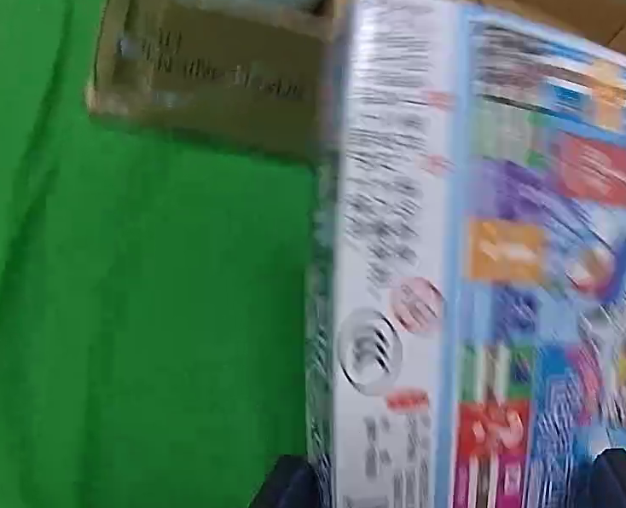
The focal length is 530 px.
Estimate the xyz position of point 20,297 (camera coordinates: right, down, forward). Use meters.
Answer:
(-0.112, 0.012, 0.174)

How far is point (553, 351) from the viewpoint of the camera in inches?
4.16

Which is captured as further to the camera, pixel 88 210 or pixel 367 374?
pixel 88 210

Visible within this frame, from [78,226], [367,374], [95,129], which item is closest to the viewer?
[367,374]

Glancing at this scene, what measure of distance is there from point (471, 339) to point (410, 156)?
4.0cm

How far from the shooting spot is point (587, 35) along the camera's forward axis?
0.469 metres

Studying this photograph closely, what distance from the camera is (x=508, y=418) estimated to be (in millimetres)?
104

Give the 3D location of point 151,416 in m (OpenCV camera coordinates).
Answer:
(-0.056, 0.051, 0.162)

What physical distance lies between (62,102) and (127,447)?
6.81 inches

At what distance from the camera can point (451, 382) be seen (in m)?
0.103

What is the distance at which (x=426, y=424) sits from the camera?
0.102 m

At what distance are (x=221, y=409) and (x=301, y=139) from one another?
12.2 cm

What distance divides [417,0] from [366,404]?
0.277 ft

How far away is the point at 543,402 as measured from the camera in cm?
10.5

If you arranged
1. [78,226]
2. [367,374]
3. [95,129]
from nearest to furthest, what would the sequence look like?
[367,374] < [78,226] < [95,129]

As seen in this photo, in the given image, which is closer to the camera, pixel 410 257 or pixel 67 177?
pixel 410 257

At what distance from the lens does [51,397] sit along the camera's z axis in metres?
0.157

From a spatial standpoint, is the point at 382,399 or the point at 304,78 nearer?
the point at 382,399

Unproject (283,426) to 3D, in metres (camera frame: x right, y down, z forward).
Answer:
(-0.012, 0.057, 0.171)

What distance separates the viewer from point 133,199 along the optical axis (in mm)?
212

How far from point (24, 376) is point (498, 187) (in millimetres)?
159

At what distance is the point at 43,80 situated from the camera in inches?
9.61

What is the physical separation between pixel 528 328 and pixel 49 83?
0.849 ft
